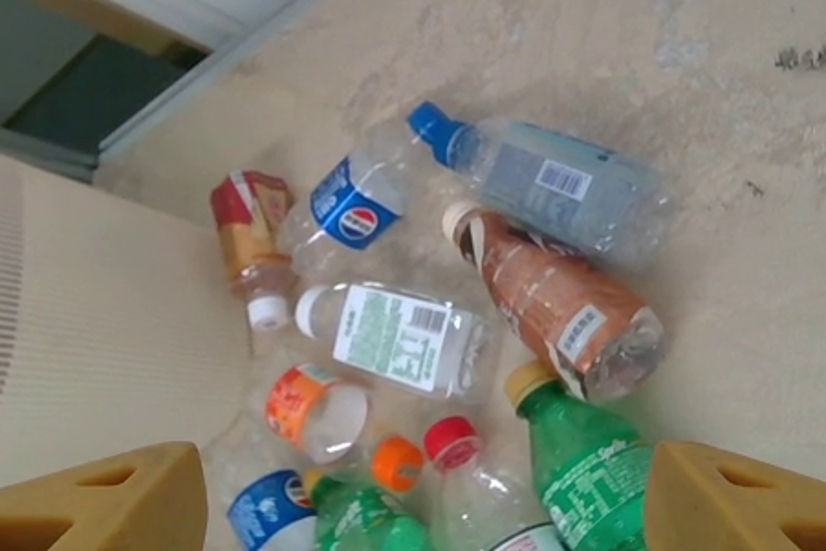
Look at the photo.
(1) When handing tools across in bottom-to-top image order, which of the blue cap at pixel (431,123) or the brown bottle at pixel (568,312) passes over last?
Solution: the blue cap
(2) Suppose the brown bottle at pixel (568,312) and the blue cap at pixel (431,123) trade spots. Would the brown bottle at pixel (568,312) then be the one farther right in the image?
Solution: no
(3) If this photo were mirrored horizontally, which would appear on the right, the white-labelled bottle at pixel (422,343) or the brown bottle at pixel (568,312)?
Solution: the white-labelled bottle
(4) Using the usual image convention with the origin at the top-left corner, which has a smaller row index: the blue cap at pixel (431,123) or the brown bottle at pixel (568,312)?
Solution: the blue cap
